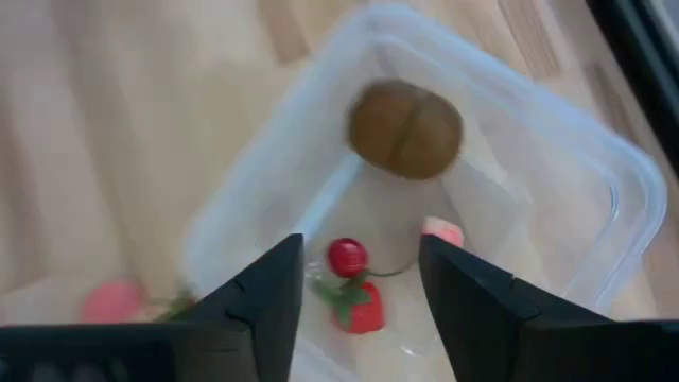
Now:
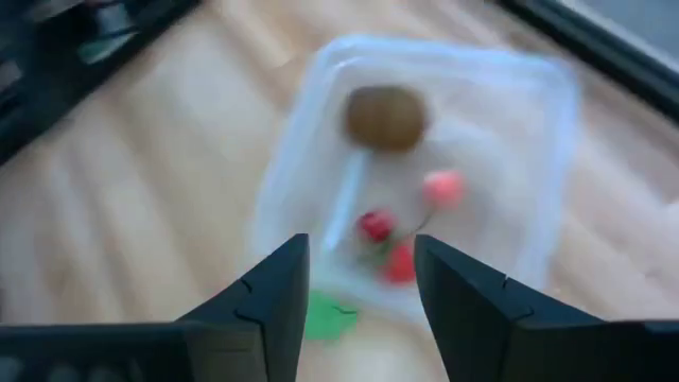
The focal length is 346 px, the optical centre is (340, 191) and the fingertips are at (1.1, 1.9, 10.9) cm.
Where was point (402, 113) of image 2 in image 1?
[434, 135]
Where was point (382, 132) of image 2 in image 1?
[398, 148]
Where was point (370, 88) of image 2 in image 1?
[403, 85]
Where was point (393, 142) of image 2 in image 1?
[405, 165]
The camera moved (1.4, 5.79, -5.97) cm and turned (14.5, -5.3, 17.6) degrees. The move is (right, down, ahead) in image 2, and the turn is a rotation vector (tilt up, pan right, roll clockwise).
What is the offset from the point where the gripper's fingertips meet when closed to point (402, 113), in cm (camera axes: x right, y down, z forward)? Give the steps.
Match in image 1: (434, 135)
Lens distortion: small
With the camera's turn undone = (434, 135) rotated by (-14.5, 5.3, -17.6) degrees = (458, 191)
Parallax in y = 191 − 113 = 78 px
Pixels from centre = 191 − 191 = 0 px
Depth = (focal length × move down − pixels from centre × move ahead) / parallax = (346 × 5.79 − 0 × (-5.97)) / 78 = (2003.34 − 0) / 78 = 2003.34 / 78 = 25.7 cm
Right of the camera = (x − centre x) × depth / focal length = (402 − 340) × 25.7 / 346 = 4.6 cm
Down from the camera = (y − centre y) × depth / focal length = (113 − 191) × 25.7 / 346 = -5.8 cm
Offset = (right, down, depth) − fingertips = (4.6, -5.8, 25.7) − (1.1, 1.9, 10.9) = (3.5, -7.7, 14.8) cm
Would the fingertips close on that exact spot? no
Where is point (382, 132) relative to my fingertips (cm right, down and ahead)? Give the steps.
Match in image 1: (398, 148)
Lens distortion: small
With the camera's turn undone = (398, 148) rotated by (-14.5, 5.3, -17.6) degrees = (428, 214)
Parallax in y = 214 − 132 = 82 px
Pixels from centre = 214 − 191 = 23 px
Depth = (focal length × move down − pixels from centre × move ahead) / parallax = (346 × 5.79 − 23 × (-5.97)) / 82 = (2003.34 − (-137.31)) / 82 = 2140.65 / 82 = 26.1 cm
Right of the camera = (x − centre x) × depth / focal length = (382 − 340) × 26.1 / 346 = 3.2 cm
Down from the camera = (y − centre y) × depth / focal length = (132 − 191) × 26.1 / 346 = -4.5 cm
Offset = (right, down, depth) − fingertips = (3.2, -4.5, 26.1) − (1.1, 1.9, 10.9) = (2.1, -6.4, 15.2) cm
Would the fingertips close on that exact spot? no
